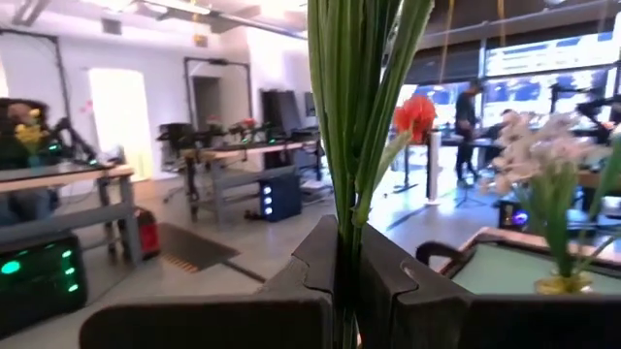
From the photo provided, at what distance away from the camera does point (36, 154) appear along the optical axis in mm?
2563

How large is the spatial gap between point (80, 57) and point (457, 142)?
470.1cm

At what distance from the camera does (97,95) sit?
141.48 inches

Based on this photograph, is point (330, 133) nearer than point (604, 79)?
Yes

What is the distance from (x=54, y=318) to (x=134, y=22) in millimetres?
3347

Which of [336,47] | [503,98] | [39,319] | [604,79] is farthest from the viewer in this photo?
[503,98]

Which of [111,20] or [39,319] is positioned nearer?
[39,319]

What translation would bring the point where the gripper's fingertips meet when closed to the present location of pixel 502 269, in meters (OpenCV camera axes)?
(0.367, 0.166, 0.514)

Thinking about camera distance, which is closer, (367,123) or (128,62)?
(367,123)

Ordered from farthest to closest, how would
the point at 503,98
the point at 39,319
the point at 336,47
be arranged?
the point at 503,98 → the point at 39,319 → the point at 336,47

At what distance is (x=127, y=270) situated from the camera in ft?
8.09

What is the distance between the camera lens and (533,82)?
3709 mm

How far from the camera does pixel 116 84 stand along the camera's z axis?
3.70 m

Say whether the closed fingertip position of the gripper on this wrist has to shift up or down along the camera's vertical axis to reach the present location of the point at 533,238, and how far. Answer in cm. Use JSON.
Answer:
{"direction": "down", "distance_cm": 12.7}

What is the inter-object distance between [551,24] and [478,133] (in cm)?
139.8

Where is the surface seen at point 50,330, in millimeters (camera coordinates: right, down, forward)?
(-1506, 876, 1784)

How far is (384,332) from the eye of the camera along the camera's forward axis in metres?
0.06

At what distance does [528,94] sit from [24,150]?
516.2cm

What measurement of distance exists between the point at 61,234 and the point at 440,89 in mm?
4502

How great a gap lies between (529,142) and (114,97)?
169.80 inches

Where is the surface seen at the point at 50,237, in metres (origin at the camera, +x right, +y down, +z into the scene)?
(-1.659, 0.377, 1.962)

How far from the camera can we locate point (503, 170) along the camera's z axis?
0.41 metres

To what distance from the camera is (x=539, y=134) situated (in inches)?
16.09

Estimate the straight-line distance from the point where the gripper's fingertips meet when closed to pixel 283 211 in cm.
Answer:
354.5

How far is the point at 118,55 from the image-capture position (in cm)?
366.2

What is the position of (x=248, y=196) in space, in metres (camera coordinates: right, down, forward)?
(-0.793, 0.231, 3.853)

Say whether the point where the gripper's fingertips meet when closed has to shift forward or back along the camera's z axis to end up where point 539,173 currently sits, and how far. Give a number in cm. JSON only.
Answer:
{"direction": "forward", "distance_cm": 28.1}
